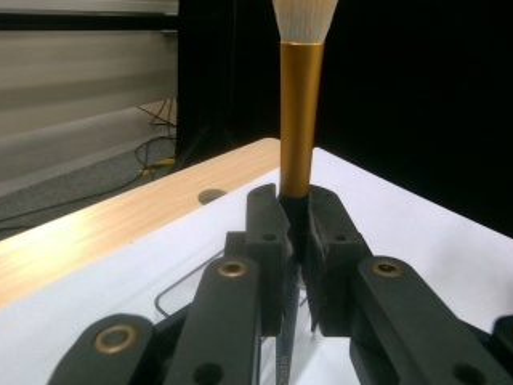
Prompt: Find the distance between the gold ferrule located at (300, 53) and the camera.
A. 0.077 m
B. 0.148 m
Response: A.

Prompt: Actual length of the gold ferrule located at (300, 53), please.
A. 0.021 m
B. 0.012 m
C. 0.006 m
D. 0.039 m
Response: D.

